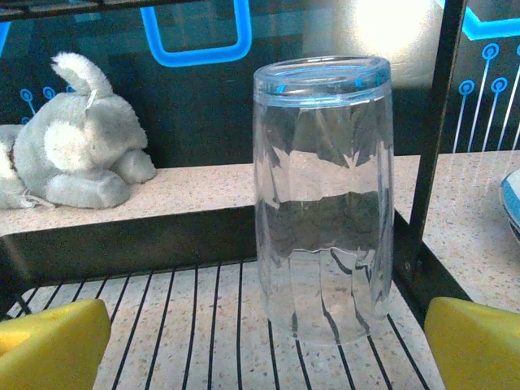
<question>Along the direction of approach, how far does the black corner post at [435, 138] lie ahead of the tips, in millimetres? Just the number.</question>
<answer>74</answer>
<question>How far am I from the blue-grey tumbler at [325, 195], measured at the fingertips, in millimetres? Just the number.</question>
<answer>70</answer>
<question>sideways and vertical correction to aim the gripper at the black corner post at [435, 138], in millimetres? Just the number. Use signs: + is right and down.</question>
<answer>[+78, -33]</answer>
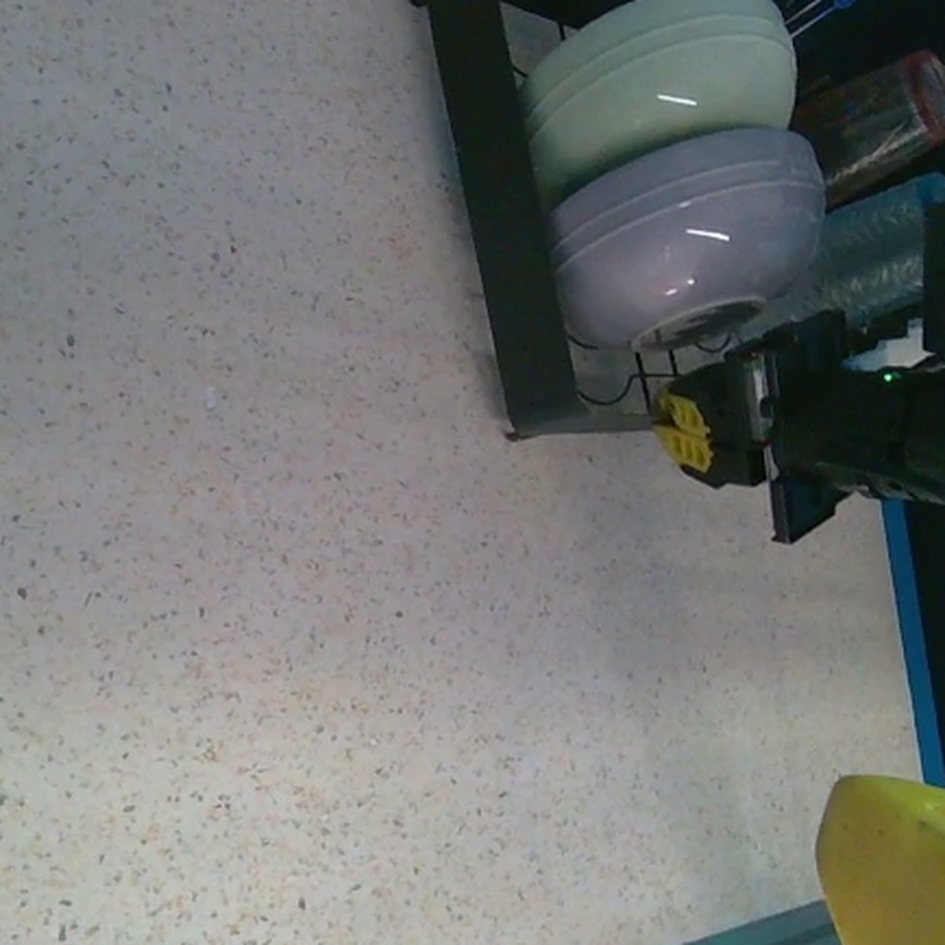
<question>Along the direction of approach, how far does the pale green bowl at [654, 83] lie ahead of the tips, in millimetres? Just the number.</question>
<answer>390</answer>
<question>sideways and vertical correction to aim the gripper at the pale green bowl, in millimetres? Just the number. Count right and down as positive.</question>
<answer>[+124, -70]</answer>
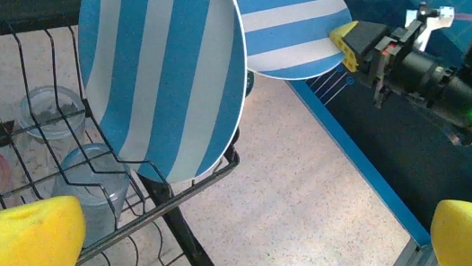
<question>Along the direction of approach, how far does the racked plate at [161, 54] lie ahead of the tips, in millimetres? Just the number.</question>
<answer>185</answer>
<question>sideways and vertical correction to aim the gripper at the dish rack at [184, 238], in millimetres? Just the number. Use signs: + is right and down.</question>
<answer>[-92, +301]</answer>
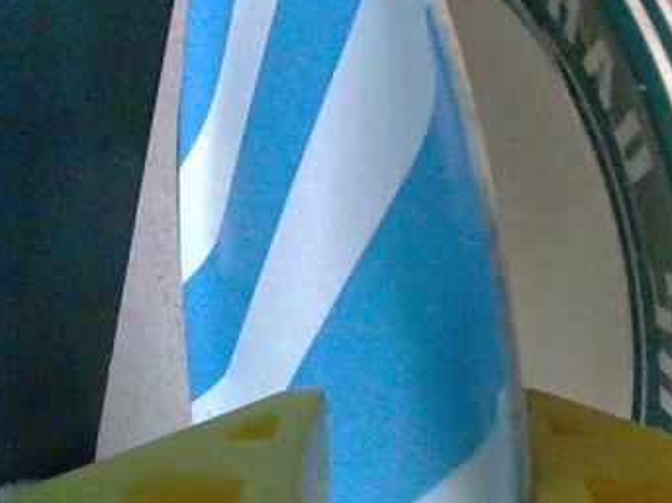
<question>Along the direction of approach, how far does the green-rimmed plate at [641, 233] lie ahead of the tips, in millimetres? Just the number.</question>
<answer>21</answer>
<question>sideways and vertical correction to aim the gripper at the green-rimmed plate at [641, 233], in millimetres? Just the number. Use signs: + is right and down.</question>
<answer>[+32, -15]</answer>
